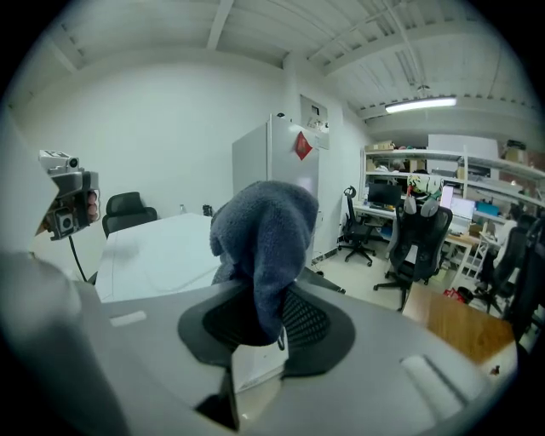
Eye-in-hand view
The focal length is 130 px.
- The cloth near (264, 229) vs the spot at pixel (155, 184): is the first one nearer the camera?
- Yes.
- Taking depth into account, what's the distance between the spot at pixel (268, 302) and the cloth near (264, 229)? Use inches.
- Approx. 2.2 in.
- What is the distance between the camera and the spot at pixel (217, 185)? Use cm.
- Approx. 113.0 cm.
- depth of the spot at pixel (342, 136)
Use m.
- Approx. 1.535 m.
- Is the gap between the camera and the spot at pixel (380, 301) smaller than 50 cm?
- No.
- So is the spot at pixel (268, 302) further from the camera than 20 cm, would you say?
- No.
